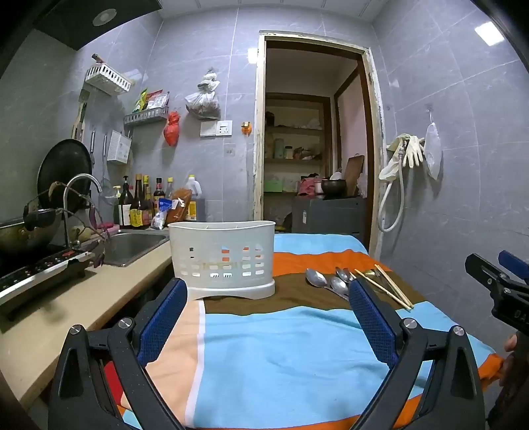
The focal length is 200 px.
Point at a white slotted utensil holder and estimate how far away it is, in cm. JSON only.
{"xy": [222, 256], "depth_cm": 31.7}
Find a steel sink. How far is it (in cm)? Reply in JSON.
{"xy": [132, 246], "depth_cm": 58.9}
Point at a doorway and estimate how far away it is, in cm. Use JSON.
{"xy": [314, 139], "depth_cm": 228.9}
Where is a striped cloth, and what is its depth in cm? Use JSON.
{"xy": [281, 347], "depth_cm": 20.4}
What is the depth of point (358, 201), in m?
1.441
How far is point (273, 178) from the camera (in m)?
2.334
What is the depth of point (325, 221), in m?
1.438
